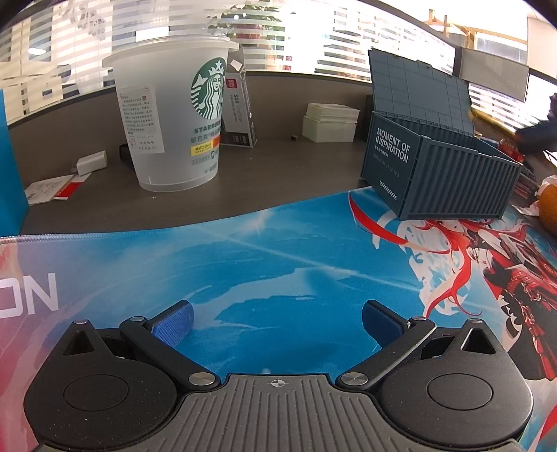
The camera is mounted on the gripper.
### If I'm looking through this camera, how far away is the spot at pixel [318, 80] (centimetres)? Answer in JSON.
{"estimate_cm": 43.7}

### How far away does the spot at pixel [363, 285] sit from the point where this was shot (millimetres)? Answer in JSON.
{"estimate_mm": 182}

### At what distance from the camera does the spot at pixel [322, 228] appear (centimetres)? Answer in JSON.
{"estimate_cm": 23.6}

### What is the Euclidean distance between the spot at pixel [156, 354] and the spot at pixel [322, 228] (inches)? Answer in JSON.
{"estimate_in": 7.5}

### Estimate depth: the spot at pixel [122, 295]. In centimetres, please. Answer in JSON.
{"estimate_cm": 15.4}

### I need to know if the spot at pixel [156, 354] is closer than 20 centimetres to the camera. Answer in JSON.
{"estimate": true}

